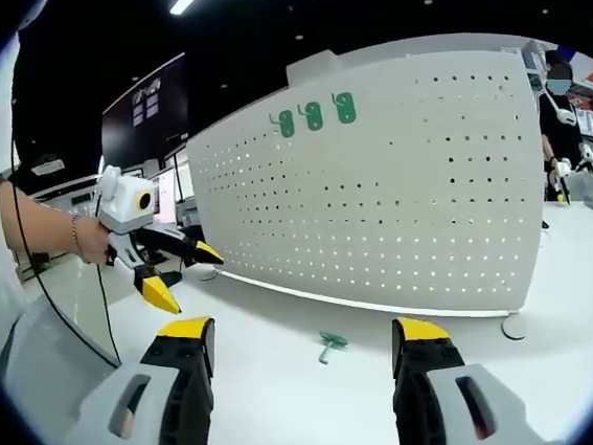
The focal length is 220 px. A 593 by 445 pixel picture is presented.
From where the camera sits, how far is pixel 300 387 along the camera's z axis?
0.212 meters

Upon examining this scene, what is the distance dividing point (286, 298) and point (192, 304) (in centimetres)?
21.8

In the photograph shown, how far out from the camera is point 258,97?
345.3cm

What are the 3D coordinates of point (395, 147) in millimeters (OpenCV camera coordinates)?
(126, -95, 250)

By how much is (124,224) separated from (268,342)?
26.3 centimetres

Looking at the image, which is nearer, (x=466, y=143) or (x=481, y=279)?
(x=466, y=143)

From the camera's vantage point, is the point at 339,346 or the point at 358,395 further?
the point at 339,346

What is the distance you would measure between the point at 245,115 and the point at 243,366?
0.420 meters

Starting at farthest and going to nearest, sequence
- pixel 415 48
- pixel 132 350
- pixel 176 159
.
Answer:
pixel 176 159
pixel 415 48
pixel 132 350

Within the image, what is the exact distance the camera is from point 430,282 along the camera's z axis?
0.270 meters

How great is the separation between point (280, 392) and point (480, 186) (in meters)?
0.346

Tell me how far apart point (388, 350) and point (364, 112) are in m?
0.319

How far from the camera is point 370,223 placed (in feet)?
0.992

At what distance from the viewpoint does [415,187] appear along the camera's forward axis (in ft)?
0.825

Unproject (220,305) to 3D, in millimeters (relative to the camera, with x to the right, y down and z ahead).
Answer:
(-162, 176, 428)

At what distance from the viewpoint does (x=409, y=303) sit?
29.8 centimetres

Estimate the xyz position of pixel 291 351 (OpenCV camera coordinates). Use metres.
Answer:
(-0.008, 0.185, 0.279)

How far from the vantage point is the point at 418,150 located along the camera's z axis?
0.234 meters

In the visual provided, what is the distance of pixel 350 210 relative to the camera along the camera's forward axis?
31.4 centimetres

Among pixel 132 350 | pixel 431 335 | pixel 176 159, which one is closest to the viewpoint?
pixel 431 335

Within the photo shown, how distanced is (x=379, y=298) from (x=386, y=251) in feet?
0.284

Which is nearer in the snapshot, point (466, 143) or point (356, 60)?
point (466, 143)

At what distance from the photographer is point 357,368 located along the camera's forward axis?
22.6cm
